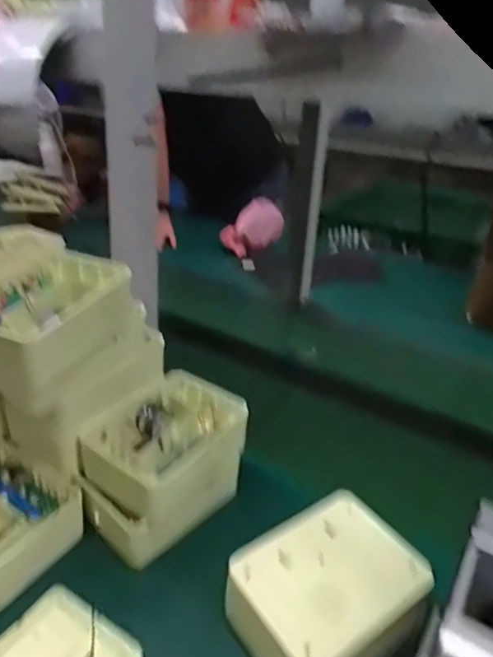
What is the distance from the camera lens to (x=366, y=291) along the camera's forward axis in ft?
3.501

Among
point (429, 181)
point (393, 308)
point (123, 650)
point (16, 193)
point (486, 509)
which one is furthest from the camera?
point (429, 181)

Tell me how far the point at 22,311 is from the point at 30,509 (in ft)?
0.681

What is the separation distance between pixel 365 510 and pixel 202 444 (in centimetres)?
16.1

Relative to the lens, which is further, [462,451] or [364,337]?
[364,337]

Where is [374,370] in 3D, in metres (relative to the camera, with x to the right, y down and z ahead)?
(0.256, 0.081, 1.045)

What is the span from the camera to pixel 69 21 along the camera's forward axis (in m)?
0.518

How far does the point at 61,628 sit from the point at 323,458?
393mm

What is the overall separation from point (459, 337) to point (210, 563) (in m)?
0.722

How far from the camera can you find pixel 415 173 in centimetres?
155.9

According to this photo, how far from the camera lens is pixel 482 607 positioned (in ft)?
1.197

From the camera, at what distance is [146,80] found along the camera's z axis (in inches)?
20.38

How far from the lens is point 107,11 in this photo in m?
0.461

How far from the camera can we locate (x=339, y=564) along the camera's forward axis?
0.434 m

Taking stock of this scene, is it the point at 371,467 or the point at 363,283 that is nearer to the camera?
the point at 371,467

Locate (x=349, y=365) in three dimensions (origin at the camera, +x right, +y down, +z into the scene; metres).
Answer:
(0.208, 0.071, 1.050)

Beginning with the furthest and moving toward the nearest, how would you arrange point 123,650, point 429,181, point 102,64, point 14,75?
1. point 429,181
2. point 14,75
3. point 102,64
4. point 123,650

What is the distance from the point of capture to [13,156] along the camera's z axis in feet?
5.955

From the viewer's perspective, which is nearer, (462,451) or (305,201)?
(462,451)

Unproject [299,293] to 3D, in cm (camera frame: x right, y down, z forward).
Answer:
(10.3, -6.9, 98.3)

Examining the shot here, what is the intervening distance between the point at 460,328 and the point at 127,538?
0.790 meters

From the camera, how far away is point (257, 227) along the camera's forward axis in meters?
1.297

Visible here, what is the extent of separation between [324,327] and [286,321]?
0.086 meters
